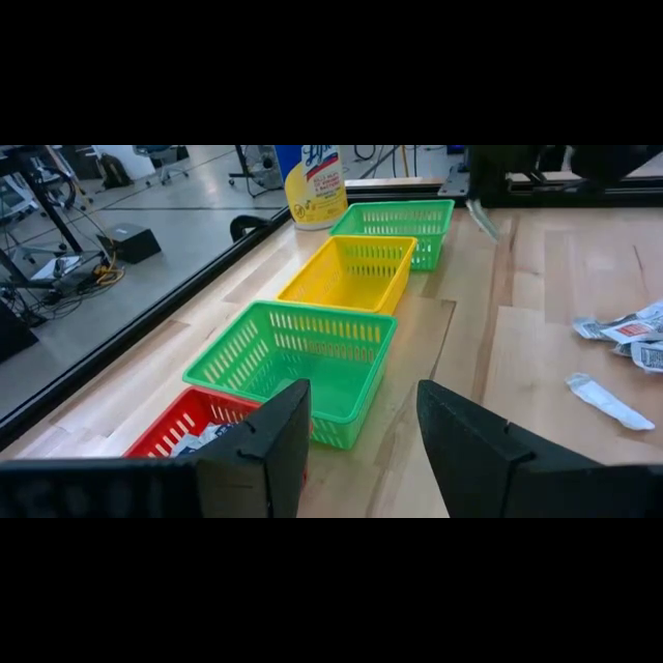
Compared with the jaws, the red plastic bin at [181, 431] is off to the left.
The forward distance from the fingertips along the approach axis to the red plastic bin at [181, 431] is 11.4 centimetres.
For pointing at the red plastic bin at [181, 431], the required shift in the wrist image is down.
